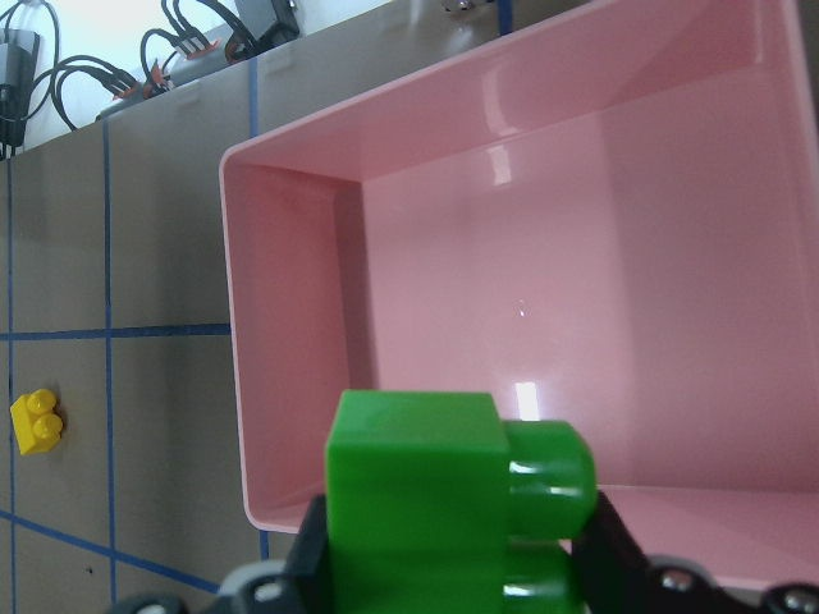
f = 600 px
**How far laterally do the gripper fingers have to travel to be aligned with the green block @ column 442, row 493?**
0.005 meters to the left

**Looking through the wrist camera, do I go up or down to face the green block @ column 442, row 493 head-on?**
Up

